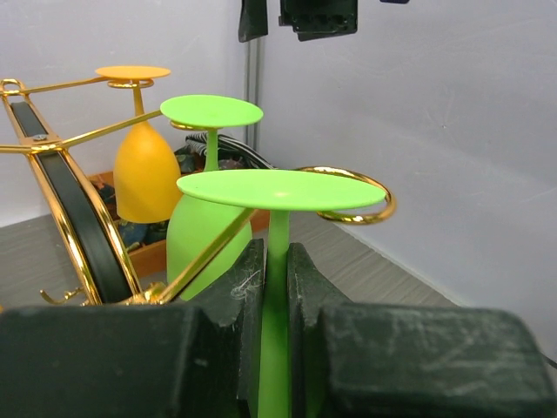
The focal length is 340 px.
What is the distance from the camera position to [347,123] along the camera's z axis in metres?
0.61

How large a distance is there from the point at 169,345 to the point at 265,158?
81.7 centimetres

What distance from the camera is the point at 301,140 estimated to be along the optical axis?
28.42 inches

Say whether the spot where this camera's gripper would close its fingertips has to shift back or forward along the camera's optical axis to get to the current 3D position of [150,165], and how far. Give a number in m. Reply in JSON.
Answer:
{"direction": "forward", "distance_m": 0.233}

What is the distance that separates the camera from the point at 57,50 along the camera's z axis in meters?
0.52

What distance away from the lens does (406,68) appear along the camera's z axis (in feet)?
1.64

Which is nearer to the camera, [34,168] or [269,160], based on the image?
[34,168]

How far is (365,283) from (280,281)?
1.348 feet

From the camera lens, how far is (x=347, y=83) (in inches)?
23.21

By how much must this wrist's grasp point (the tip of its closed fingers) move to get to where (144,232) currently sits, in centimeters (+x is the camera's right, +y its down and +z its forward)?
(-18.3, 1.3, 32.1)

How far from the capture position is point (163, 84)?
0.65 m

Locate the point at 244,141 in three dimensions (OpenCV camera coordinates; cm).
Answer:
(-8.2, -16.9, 83.6)

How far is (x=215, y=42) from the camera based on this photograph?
678 mm

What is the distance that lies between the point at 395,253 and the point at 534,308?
8.47 inches

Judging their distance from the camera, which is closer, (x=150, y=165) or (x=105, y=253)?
(x=105, y=253)

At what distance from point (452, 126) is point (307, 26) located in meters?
0.27

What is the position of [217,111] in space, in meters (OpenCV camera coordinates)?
(-0.046, -0.074, 0.253)

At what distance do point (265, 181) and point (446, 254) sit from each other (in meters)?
0.49

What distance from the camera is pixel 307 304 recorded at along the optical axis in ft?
0.27

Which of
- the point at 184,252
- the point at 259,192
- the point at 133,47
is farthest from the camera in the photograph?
the point at 133,47

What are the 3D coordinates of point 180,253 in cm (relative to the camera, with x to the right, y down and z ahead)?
(-8.1, 3.6, 28.0)

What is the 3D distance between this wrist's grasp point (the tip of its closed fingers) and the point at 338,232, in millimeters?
472

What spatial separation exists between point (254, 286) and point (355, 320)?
0.208ft

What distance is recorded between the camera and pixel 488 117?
43.7 centimetres

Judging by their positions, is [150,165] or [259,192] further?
[150,165]

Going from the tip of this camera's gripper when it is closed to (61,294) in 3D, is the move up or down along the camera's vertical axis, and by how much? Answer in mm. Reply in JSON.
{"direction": "down", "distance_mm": 95}

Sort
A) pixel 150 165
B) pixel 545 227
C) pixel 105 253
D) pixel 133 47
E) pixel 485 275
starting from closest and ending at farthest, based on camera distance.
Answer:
pixel 105 253 < pixel 150 165 < pixel 545 227 < pixel 485 275 < pixel 133 47
